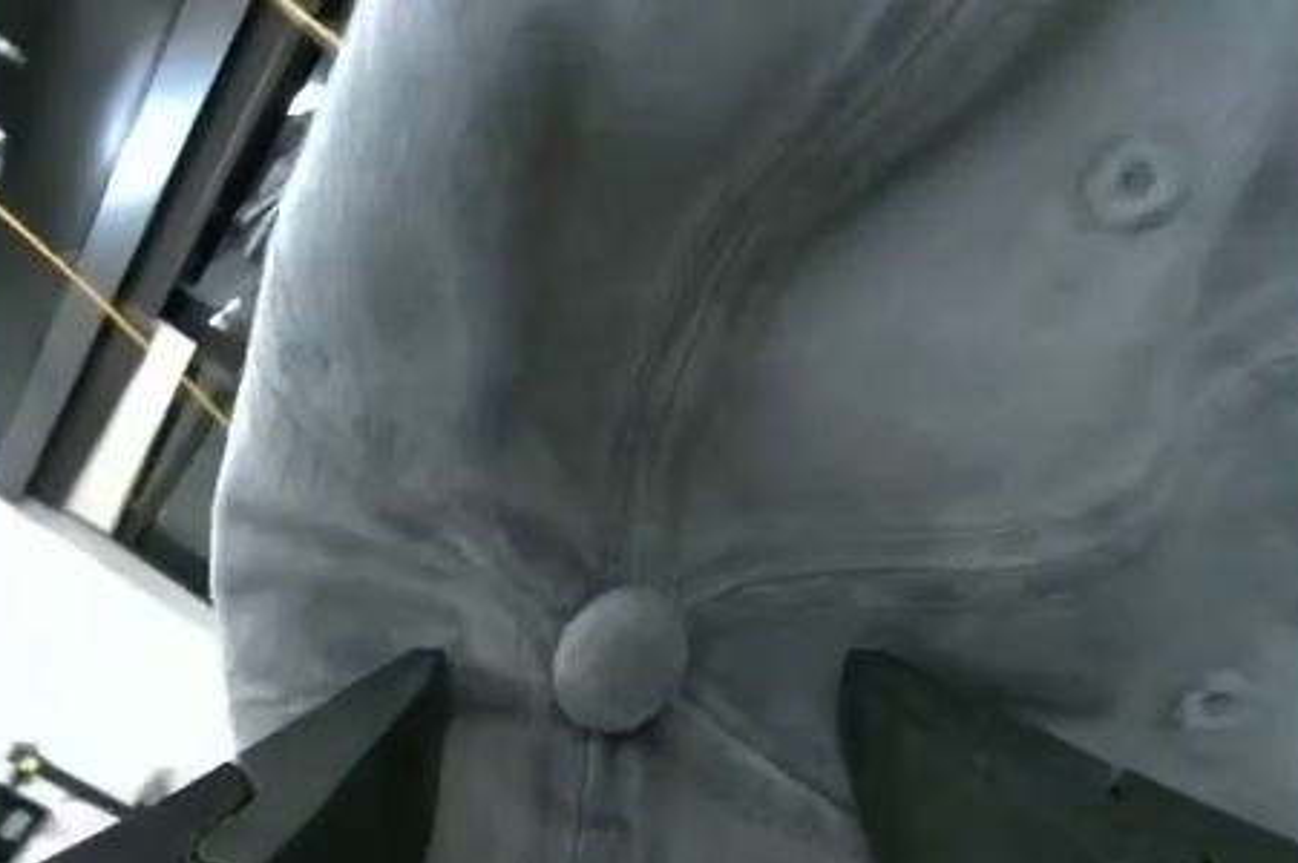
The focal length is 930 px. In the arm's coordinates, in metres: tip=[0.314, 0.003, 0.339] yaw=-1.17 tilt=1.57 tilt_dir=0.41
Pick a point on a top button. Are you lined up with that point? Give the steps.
Top button: pixel (620, 654)
Spot straight below the gripper: (652, 689)
Error right in the picture: about 0.002 m
Error up in the picture: about -0.005 m (measured in the arm's xy plane; from this camera angle, the point appears above the landing spot)
Picture right, in the arm's axes = (cos(yaw), sin(yaw)) = (cos(-1.17), sin(-1.17)) = (0.390, -0.921)
Picture up, in the arm's axes = (-sin(yaw), cos(yaw)) = (0.921, 0.390)
Move = error right * picture right + error up * picture up = 0.002 * (0.390, -0.921) + (-0.005) * (0.921, 0.390) = (-0.004, -0.004) m
New position = tip + move = (0.314, 0.003) + (-0.004, -0.004) = (0.310, -0.001) m
Length of the move = sqrt((-0.004)^2 + (-0.004)^2) = 0.006 m
Lined up (within 0.02 m)? 0.006 < 0.02, so yes
